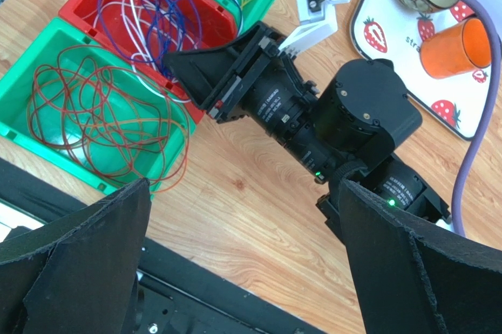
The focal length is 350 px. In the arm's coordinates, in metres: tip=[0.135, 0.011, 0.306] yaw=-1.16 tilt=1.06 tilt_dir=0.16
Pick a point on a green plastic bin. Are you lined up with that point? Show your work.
Green plastic bin: at (0, 112)
Going straight down, the gripper lands at: (142, 186)
Offset right in the image ~ -0.141 m
Offset up in the image ~ 0.066 m
Image right, in the arm's axes = (cos(yaw), sin(yaw)) = (cos(-1.16), sin(-1.16)) = (0.399, -0.917)
Image up, in the arm's axes = (-sin(yaw), cos(yaw)) = (0.917, 0.399)
Move = offset right * image right + offset up * image up = -0.141 * (0.399, -0.917) + 0.066 * (0.917, 0.399) = (0.004, 0.156) m
Goal = tip + move = (0.135, 0.011) + (0.004, 0.156) = (0.139, 0.167) m
Distance to move = sqrt(0.004**2 + 0.156**2) = 0.156 m
Lined up (within 0.02 m)? 0.156 >= 0.02, so no
